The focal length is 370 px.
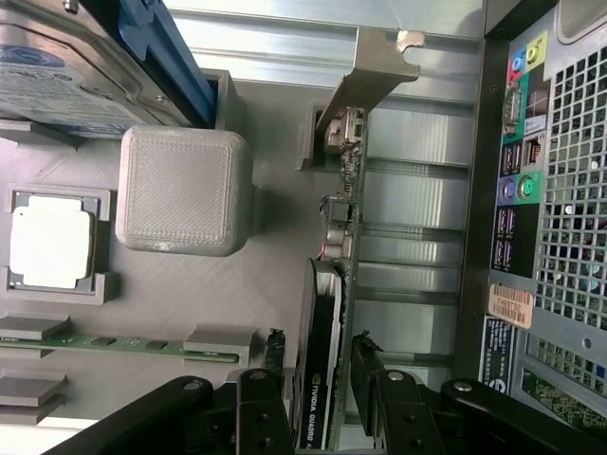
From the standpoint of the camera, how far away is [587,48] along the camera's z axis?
0.157m

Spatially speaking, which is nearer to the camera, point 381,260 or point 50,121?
point 50,121

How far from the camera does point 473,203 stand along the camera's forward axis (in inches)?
8.53

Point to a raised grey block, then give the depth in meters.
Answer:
(184, 190), 0.083 meters

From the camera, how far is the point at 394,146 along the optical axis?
0.758 feet

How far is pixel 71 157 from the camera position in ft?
0.713

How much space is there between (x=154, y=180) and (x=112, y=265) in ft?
0.534

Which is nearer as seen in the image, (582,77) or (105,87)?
(105,87)

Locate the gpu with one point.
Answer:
(322, 312)

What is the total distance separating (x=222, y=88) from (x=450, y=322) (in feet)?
0.625

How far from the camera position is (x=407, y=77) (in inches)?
4.19

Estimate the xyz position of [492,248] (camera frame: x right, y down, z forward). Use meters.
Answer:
(0.111, 0.010, 0.216)

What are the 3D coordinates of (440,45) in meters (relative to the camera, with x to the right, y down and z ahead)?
(0.086, -0.116, 0.230)

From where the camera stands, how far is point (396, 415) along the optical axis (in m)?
0.084

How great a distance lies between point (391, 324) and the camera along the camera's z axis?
0.233 metres

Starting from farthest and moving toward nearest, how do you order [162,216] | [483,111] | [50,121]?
[483,111]
[50,121]
[162,216]

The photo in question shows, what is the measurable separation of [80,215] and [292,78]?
0.146 metres

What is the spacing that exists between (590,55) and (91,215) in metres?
0.252

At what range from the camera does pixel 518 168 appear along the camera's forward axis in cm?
19.8
